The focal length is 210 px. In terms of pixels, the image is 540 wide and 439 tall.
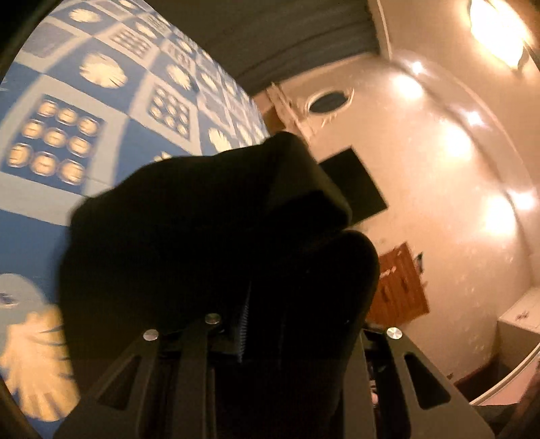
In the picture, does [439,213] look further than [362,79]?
No

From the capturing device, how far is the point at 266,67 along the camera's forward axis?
2354 mm

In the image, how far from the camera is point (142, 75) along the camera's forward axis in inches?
13.59

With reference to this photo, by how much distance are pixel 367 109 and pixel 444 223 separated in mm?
1746

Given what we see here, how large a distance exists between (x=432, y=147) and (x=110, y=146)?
281.6 cm

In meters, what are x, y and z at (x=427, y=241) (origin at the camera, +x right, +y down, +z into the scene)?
(1.616, 0.163, 1.702)

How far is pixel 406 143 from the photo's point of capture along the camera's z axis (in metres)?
1.951

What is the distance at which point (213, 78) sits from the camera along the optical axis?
2.839 ft

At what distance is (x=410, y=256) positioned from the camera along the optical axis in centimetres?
144.7

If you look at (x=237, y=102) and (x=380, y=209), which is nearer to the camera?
(x=237, y=102)

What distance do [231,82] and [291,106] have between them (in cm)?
172.7

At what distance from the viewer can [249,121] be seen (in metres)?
1.077

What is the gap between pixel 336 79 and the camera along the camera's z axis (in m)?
2.531

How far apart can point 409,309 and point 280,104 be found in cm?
271.6

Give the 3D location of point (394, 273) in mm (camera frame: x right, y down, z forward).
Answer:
(1024, 390, 1477)

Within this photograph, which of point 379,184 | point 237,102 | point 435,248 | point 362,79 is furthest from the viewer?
point 362,79

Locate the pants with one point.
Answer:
(202, 230)

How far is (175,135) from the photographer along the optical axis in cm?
40.5

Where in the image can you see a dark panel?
(357,182)
